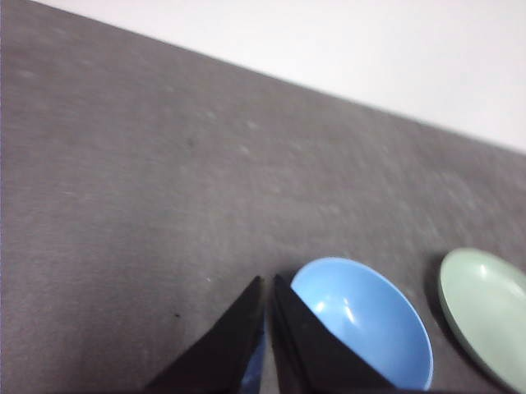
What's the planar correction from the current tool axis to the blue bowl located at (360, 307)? The alignment correction needed for the blue bowl located at (360, 307) in the tool frame is 88 millimetres right and 158 millimetres down.
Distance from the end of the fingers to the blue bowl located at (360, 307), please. About 269 millimetres from the blue bowl located at (360, 307).
